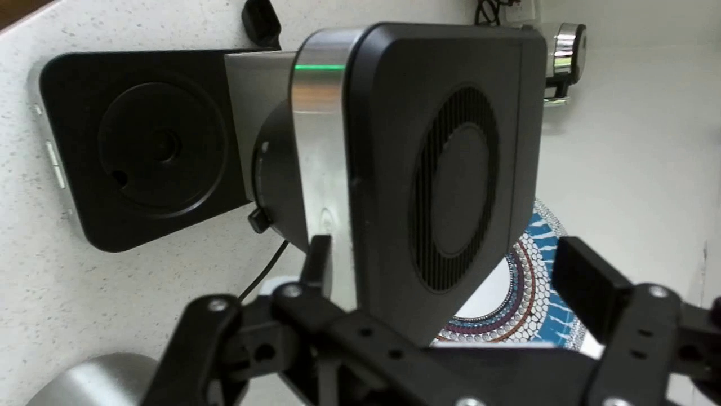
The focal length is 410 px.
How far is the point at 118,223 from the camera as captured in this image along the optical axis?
37.4cm

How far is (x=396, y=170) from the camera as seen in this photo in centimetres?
17.2

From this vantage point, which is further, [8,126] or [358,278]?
[8,126]

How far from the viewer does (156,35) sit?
0.408 m

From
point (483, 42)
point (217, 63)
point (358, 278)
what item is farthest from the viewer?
point (217, 63)

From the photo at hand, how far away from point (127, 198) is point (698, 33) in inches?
51.49

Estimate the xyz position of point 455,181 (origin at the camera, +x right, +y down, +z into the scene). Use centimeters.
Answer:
(4.9, -1.2, 22.2)

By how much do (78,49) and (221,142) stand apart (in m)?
0.146

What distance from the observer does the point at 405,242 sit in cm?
18.8

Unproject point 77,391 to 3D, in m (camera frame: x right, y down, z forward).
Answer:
(-0.257, 0.168, 0.372)

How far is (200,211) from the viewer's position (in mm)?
439

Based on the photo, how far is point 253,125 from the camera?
43.8 cm

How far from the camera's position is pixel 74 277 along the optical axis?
38.1cm

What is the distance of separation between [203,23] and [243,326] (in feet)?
1.416

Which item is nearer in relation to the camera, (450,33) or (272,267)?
(450,33)

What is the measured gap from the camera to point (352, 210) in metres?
0.165

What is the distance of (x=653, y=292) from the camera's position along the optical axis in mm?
114

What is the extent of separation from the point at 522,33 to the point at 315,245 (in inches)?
8.86

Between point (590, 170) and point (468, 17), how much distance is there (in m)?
0.463

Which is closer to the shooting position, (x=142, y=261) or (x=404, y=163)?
(x=404, y=163)

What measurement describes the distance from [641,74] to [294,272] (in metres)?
0.992

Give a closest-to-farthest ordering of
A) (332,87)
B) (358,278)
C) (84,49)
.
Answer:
(332,87) → (358,278) → (84,49)

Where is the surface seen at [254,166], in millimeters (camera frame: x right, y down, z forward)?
(-67, -23, 253)
